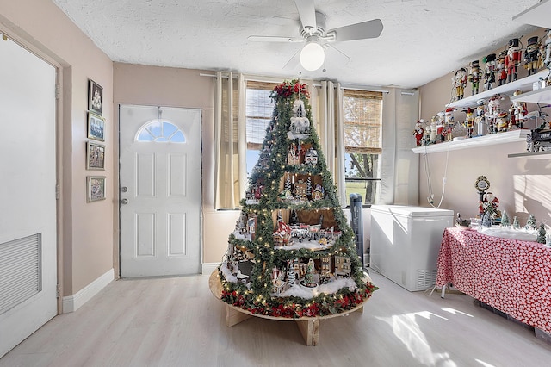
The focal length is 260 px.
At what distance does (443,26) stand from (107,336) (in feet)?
12.8

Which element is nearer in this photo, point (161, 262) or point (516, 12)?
point (516, 12)

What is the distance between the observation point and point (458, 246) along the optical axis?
2.60 metres

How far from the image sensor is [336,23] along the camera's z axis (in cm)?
234

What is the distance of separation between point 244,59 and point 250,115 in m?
0.74

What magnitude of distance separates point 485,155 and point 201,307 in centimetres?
347

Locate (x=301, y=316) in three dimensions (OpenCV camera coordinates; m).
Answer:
(0.19, 0.98, 1.90)

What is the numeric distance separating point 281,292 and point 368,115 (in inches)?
117

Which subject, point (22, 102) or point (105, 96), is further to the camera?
point (105, 96)

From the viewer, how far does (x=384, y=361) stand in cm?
179

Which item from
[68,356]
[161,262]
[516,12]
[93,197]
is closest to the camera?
[68,356]

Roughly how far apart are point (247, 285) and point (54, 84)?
2450 mm

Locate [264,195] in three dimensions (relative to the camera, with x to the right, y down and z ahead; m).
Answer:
(-0.09, 0.10, 2.17)

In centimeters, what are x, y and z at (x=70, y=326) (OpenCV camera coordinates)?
(-172, 120, 217)

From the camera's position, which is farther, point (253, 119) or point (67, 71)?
point (253, 119)

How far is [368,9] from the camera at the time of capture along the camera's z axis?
2139 mm

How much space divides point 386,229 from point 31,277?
3.59 metres

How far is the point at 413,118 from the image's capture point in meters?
3.91

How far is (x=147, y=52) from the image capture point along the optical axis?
2.89 m

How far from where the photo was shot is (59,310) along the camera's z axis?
7.71 ft

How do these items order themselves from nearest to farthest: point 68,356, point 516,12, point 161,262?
point 68,356 → point 516,12 → point 161,262

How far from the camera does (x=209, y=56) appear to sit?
299cm

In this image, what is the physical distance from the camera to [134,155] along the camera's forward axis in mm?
3240
